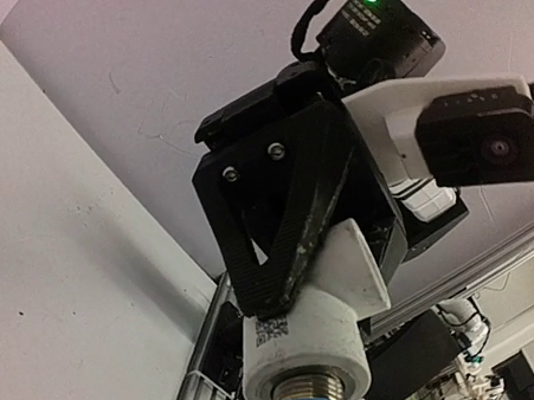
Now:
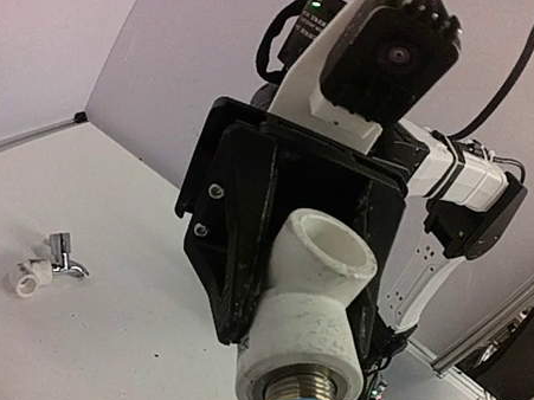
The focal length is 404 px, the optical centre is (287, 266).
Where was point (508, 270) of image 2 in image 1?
[401, 278]
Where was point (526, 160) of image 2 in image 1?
hidden
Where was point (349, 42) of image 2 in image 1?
moved
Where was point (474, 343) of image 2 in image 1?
hidden
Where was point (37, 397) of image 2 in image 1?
out of view
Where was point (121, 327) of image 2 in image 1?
out of view
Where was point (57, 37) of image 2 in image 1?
out of view
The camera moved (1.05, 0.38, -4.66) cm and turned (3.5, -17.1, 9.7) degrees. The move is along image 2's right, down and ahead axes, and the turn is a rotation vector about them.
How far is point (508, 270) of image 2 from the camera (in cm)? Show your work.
In image 1: (401, 278)
Lens distortion: too large to triangulate
Depth ≈ 77.6 cm
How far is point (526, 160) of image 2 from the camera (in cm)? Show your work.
In image 1: hidden, so can't triangulate
Depth ≈ 66.3 cm
